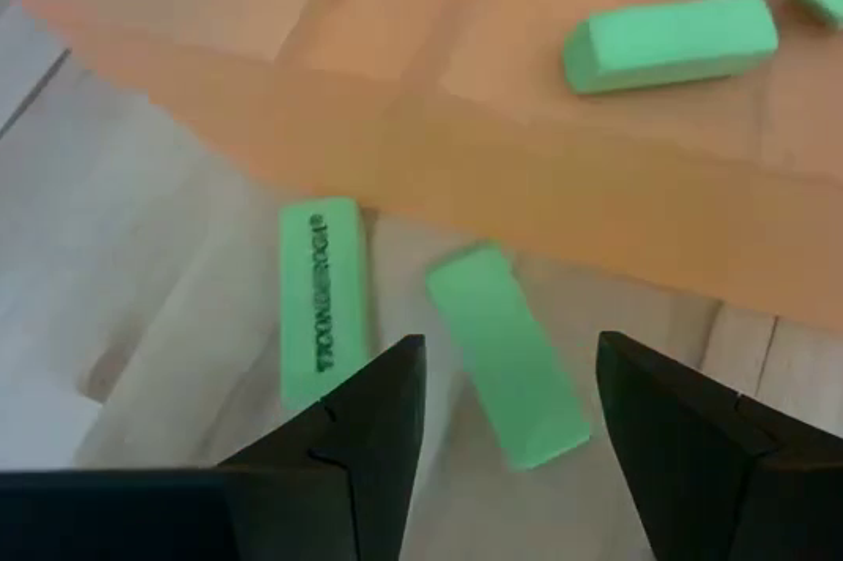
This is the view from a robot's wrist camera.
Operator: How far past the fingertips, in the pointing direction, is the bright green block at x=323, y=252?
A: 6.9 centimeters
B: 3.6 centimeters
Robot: B
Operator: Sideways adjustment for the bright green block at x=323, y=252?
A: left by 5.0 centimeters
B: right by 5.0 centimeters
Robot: A
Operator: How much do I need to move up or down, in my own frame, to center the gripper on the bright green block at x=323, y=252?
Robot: up by 1.3 centimeters
